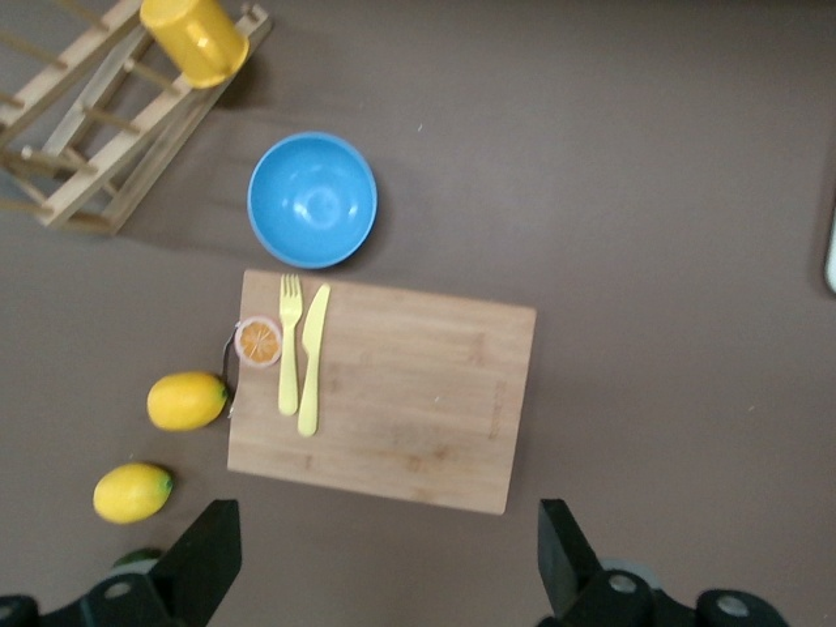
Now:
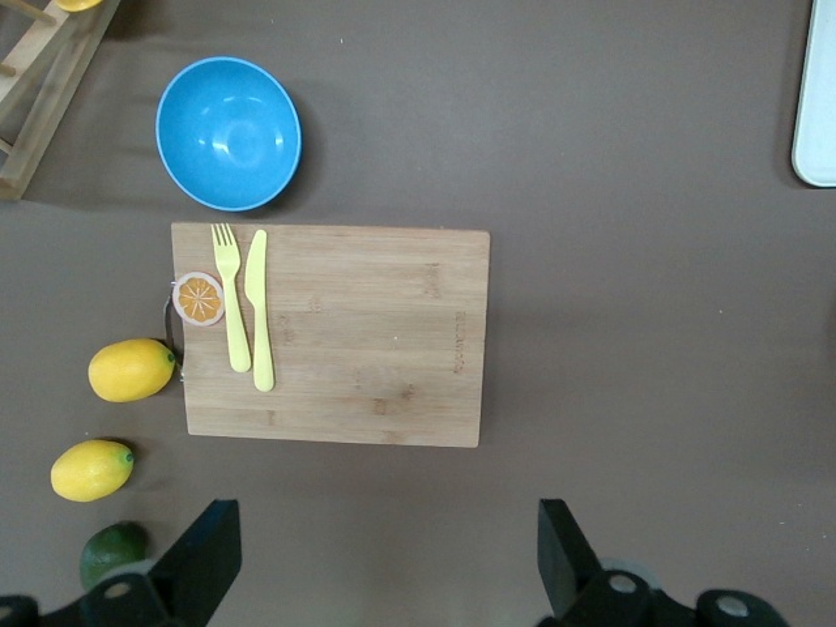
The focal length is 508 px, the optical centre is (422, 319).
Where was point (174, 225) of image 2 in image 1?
[247, 272]
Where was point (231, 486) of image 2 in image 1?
[257, 523]
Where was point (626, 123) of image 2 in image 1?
[671, 225]
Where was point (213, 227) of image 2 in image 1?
[282, 278]
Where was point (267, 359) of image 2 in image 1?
[313, 406]
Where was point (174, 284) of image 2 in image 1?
[238, 325]
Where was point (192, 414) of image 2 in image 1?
[234, 450]
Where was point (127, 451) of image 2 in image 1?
[168, 478]
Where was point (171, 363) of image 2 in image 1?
[223, 399]
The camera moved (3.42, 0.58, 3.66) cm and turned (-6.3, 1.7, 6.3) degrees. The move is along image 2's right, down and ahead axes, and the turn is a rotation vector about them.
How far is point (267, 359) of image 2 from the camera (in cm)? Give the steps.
Match in image 1: (313, 406)
Lens distortion: small
Without the rotation = (313, 406) rotated by (6.3, -1.7, -6.3) degrees = (306, 362)
Disparity in x = 306 − 267 = 39 px
Pixels from centre = 306 − 422 = -116 px
Depth = (focal length × move right − pixels from centre × move ahead) ÷ disparity = (508 × 3.42 − (-116) × 3.66) ÷ 39 = (1737.36 − (-424.56)) ÷ 39 = 2161.92 ÷ 39 = 55.4 cm
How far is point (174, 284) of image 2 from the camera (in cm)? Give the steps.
Match in image 1: (238, 325)
Lens distortion: small
Without the rotation = (238, 325) rotated by (6.3, -1.7, -6.3) degrees = (219, 290)
Disparity in x = 219 − 174 = 45 px
Pixels from centre = 219 − 422 = -203 px
Depth = (focal length × move right − pixels from centre × move ahead) ÷ disparity = (508 × 3.42 − (-203) × 3.66) ÷ 45 = (1737.36 − (-742.98)) ÷ 45 = 2480.34 ÷ 45 = 55.1 cm
